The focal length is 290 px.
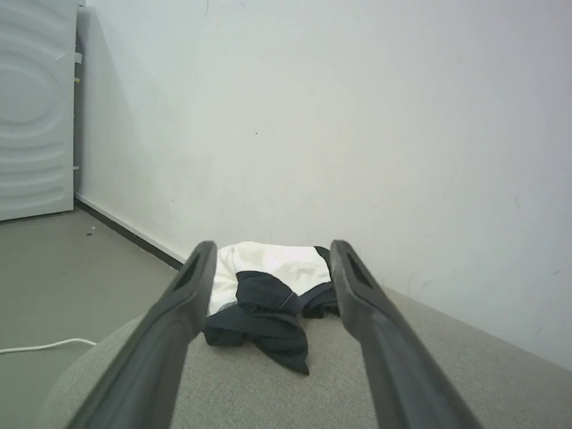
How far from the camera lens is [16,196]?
115.0 cm

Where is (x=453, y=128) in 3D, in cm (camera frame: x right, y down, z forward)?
(34.7, -17.9, 60.5)

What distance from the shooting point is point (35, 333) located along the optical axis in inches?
29.05

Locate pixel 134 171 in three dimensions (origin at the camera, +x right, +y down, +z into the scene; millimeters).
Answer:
(-604, -169, 1159)

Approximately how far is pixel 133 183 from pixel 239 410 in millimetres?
1102

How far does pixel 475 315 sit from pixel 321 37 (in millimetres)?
733

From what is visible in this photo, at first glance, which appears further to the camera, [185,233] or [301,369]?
[185,233]

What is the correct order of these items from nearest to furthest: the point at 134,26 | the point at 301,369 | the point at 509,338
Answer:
1. the point at 301,369
2. the point at 509,338
3. the point at 134,26

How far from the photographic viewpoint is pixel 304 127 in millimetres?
768

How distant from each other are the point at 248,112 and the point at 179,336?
0.838m

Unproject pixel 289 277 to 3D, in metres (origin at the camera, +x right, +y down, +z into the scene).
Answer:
(0.005, 0.096, 0.447)

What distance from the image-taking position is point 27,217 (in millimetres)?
1284

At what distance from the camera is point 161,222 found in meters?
1.132

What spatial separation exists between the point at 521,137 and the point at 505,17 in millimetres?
230

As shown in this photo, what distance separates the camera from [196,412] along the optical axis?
28.4cm

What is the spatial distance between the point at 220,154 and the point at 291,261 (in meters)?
0.564

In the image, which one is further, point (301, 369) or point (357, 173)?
point (357, 173)

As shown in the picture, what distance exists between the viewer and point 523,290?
0.592m

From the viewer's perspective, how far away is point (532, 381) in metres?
0.397

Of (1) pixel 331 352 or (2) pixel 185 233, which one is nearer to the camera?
(1) pixel 331 352

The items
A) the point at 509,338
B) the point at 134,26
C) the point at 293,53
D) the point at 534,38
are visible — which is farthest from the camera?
the point at 134,26

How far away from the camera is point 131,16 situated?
101.0 centimetres

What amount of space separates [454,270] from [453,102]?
1.186 feet
